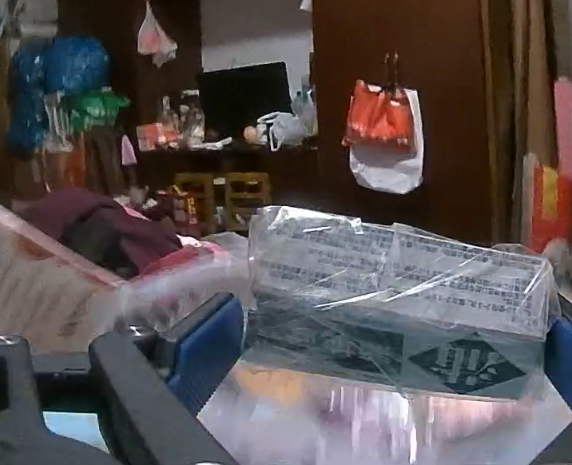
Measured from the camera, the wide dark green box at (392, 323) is twelve centimetres away.
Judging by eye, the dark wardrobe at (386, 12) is two hundred forty-two centimetres from the camera.
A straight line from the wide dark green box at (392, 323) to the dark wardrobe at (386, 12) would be two hundred fifty-three centimetres long.
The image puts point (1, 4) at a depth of three hundred fifty-four centimetres.
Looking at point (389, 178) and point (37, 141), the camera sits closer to point (389, 178).
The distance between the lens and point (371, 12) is two hundred forty-six centimetres.
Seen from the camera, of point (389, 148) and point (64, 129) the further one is point (64, 129).
